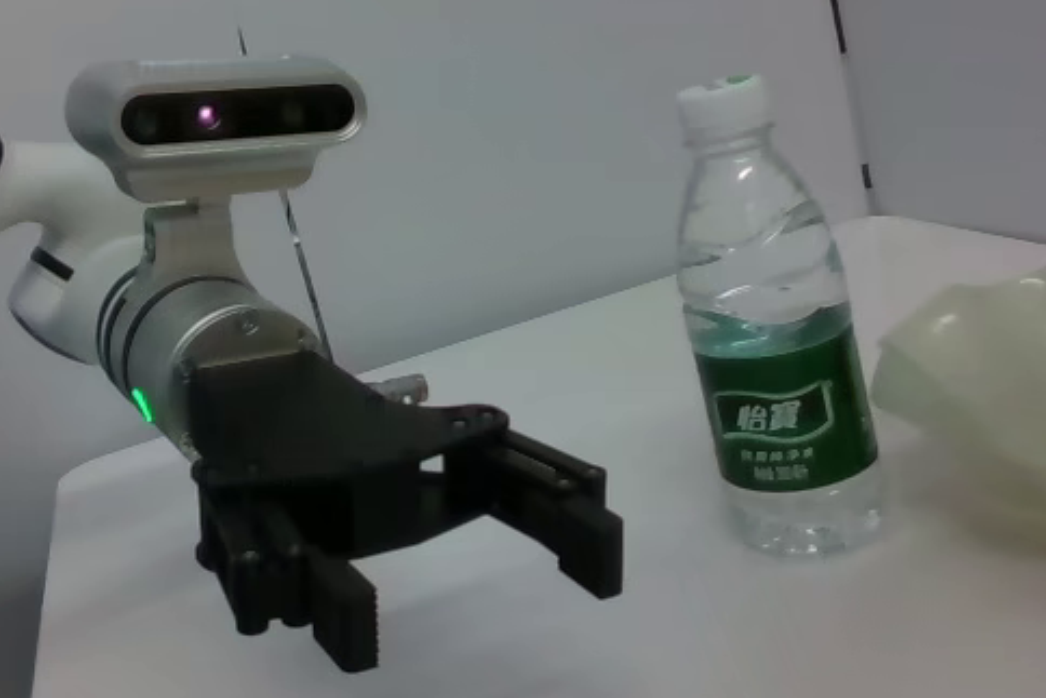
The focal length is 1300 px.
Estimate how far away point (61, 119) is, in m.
0.854
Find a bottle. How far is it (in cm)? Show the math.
Pixel: (766, 292)
Endpoints: (724, 81), (813, 555)
Apparent span = sqrt((813 - 724)^2 + (555 - 81)^2) = 482 px
Actual span ≈ 17.7 cm
Distance from the camera = focal length * actual span / apparent span = 1300 * 17.7 / 482 = 47.7 cm
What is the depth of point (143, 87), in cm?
41.3
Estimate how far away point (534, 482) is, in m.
0.395
